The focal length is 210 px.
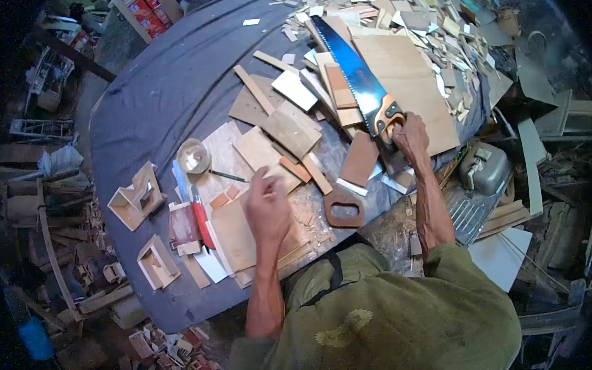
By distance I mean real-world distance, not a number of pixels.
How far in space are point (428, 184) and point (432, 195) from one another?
0.080ft

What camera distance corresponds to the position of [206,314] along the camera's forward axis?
52.9cm

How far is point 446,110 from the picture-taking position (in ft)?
1.69

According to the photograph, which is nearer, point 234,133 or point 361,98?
point 361,98

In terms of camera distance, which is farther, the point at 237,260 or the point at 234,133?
the point at 234,133

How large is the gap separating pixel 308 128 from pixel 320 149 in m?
0.07

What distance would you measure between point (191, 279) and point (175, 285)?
8.7cm

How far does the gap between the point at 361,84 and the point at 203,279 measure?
72.1cm

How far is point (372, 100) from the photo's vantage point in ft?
1.59

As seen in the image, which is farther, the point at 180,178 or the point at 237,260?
the point at 180,178

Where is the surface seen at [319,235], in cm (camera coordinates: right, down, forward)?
(6.1, 13.3, 53.4)

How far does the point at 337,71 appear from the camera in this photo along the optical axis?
1.618 ft

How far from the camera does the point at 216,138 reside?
1.828 feet

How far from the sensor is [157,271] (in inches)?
21.21

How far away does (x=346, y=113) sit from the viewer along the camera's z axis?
1.604ft

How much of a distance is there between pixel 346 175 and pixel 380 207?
0.13 meters

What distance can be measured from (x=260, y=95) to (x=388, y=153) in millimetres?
398

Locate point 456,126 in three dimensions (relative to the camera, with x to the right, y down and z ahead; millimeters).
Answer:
(572, -212, 548)

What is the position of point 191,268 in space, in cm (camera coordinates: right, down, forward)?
(-32.3, 25.5, 53.8)

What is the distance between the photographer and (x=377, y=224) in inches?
51.48

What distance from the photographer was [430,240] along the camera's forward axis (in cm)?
33.0
